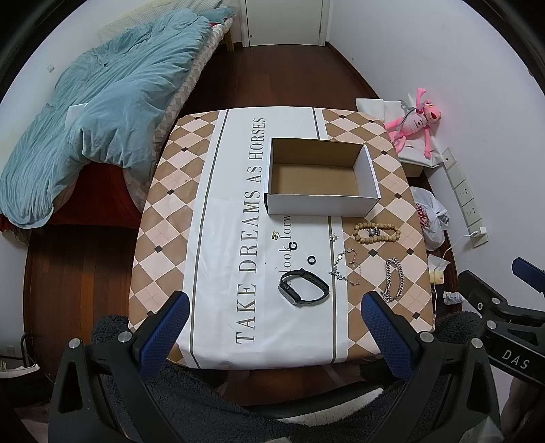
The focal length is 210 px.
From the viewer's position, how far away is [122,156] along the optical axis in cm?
36.3

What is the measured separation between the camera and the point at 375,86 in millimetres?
1085

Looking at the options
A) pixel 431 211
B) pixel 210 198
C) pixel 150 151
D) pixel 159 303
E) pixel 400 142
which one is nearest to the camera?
pixel 159 303

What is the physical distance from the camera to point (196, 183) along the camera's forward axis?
39.3 centimetres

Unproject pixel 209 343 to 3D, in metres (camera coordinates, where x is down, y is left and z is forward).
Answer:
(0.175, 0.100, 0.284)

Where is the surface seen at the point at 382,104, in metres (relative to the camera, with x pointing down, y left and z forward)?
(-0.662, -0.565, 0.835)

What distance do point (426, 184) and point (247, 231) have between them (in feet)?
3.200

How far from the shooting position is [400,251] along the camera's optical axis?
334 mm

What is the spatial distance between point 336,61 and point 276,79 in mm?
803

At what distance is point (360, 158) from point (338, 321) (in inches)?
11.57

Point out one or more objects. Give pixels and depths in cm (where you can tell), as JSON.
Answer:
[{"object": "table", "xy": [170, 238], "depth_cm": 35.0}, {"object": "blue duvet", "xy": [102, 112]}, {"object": "empty white cardboard box", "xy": [320, 201], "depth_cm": 31.4}, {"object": "thin silver bracelet", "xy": [347, 268]}, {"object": "wooden bead bracelet", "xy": [376, 232]}, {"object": "thick silver chain", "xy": [394, 279]}]

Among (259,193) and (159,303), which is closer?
(159,303)

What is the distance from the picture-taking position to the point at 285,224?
0.357 metres

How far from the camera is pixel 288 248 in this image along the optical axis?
1.119ft

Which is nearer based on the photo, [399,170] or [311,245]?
[311,245]

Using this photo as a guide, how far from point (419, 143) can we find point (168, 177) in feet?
3.387

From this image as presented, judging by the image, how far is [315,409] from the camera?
25.7 cm

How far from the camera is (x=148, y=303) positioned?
30.5 centimetres
